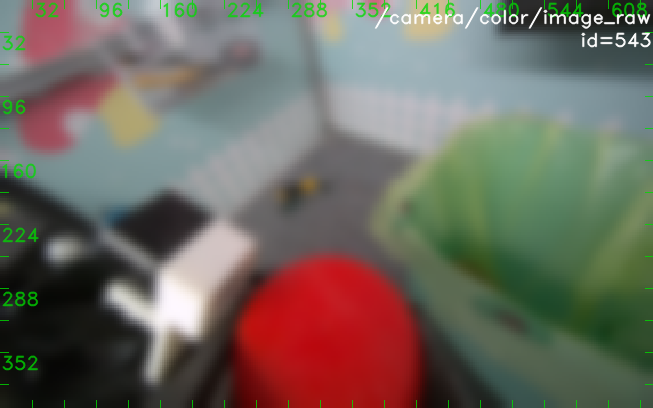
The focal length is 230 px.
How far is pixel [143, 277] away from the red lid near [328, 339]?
0.067 meters.

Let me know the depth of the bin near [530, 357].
0.166 meters.

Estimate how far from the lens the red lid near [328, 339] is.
0.069 meters.

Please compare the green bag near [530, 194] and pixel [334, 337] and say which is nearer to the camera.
Pixel [334, 337].

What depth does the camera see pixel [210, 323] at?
0.082 meters.

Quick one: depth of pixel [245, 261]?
0.090 meters.

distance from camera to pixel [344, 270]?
0.086 meters.

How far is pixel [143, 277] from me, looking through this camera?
0.080 meters.

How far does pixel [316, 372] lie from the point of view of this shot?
0.064 meters.

